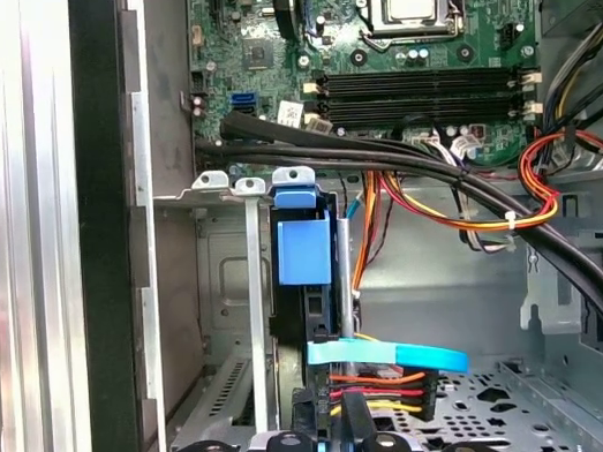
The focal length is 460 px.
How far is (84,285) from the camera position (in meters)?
0.172

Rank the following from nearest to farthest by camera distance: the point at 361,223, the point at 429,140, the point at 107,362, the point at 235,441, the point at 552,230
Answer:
the point at 107,362 → the point at 235,441 → the point at 552,230 → the point at 429,140 → the point at 361,223

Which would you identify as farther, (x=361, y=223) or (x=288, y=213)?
(x=361, y=223)

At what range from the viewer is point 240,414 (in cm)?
23.6

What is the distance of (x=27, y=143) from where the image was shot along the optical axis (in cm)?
35.0

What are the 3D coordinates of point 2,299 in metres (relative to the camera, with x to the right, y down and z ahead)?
(-0.234, 0.057, 0.353)

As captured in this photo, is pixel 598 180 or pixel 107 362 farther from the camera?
pixel 598 180

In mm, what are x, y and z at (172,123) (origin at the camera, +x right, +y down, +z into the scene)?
(-81, -64, 285)

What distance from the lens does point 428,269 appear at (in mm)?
341

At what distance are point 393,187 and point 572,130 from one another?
0.118 m

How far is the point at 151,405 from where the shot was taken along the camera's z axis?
17.8cm

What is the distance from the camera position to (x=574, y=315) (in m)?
0.279

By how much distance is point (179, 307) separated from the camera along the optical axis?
0.941 feet

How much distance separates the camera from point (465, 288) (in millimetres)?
341

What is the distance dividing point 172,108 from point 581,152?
0.895 ft

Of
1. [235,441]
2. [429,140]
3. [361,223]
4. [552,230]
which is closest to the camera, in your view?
[235,441]

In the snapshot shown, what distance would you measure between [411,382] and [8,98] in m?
0.355

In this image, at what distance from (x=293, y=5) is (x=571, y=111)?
198mm

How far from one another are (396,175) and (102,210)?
0.542ft

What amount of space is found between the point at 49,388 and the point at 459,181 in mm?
342

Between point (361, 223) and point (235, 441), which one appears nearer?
point (235, 441)

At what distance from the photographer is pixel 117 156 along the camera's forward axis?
17.0cm

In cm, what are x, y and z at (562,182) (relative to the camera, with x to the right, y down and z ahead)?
(16.6, -2.8, 28.9)
